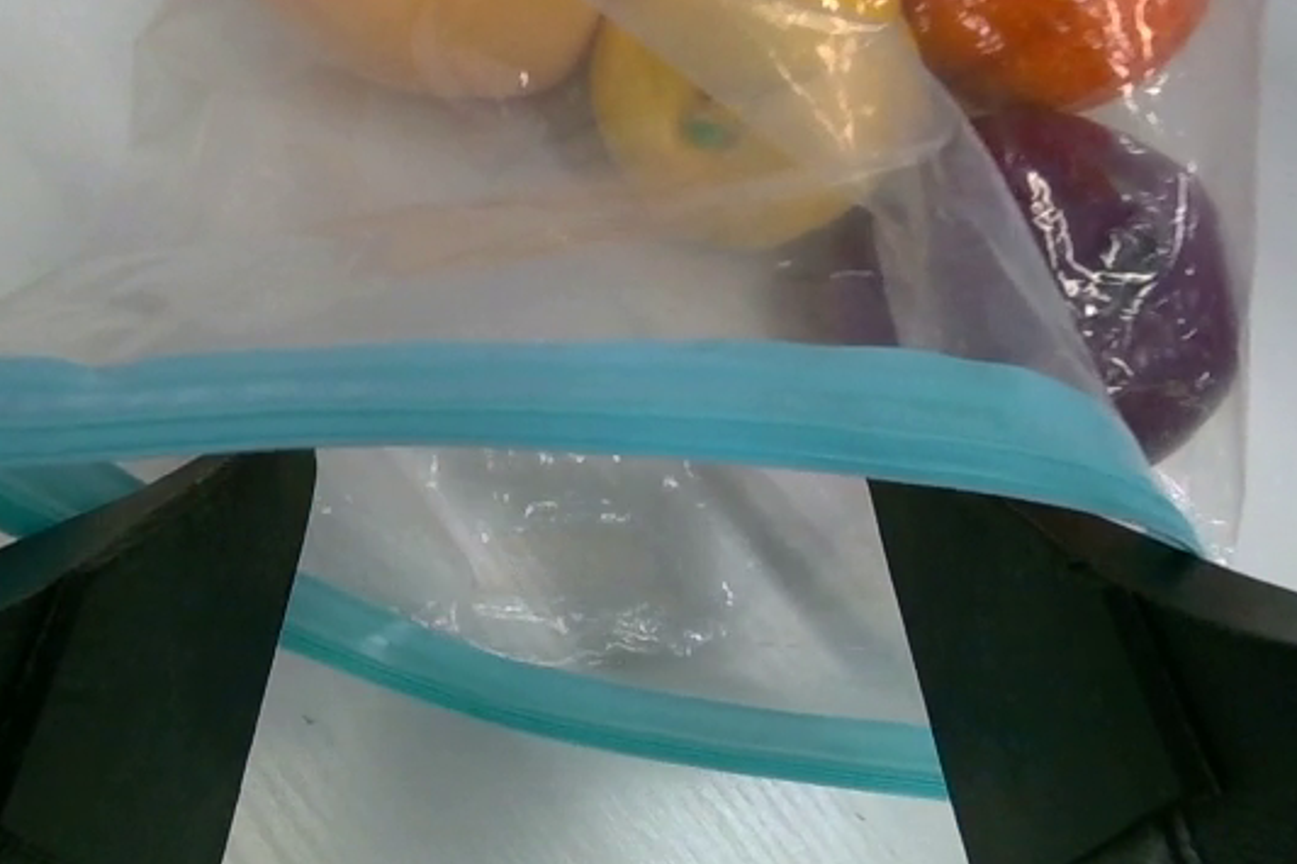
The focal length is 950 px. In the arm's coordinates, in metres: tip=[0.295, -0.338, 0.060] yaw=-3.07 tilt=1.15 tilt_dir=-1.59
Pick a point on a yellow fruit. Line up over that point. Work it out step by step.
Yellow fruit: at (753, 76)
Where the gripper would land: (550, 484)
Offset right in the picture ≈ 0.030 m
Offset up in the picture ≈ 0.074 m
Picture right, in the arm's axes = (cos(yaw), sin(yaw)) = (cos(-3.07), sin(-3.07)) = (-0.997, -0.072)
Picture up, in the arm's axes = (-sin(yaw), cos(yaw)) = (0.072, -0.997)
Move = offset right × picture right + offset up × picture up = 0.030 × (-0.997, -0.072) + 0.074 × (0.072, -0.997) = (-0.025, -0.076) m
New position = tip + move = (0.295, -0.338) + (-0.025, -0.076) = (0.270, -0.414) m
Distance to move = √((-0.025)² + (-0.076)²) = 0.080 m
Lined up before moving (within 0.02 m)? 0.080 ≥ 0.02, so no
